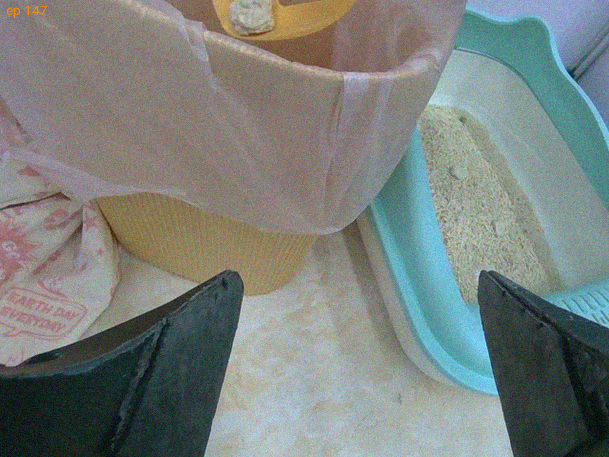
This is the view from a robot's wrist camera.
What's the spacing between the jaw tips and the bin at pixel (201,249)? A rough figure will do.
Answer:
Roughly 23 centimetres.
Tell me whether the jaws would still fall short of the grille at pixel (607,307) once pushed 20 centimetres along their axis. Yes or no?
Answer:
No.
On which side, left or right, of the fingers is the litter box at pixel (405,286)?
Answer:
Right.
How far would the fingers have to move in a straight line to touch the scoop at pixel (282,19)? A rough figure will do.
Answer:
Roughly 19 centimetres.
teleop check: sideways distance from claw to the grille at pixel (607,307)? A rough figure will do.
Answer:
Right: 25 centimetres.
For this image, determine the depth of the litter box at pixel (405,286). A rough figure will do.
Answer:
Roughly 36 centimetres.
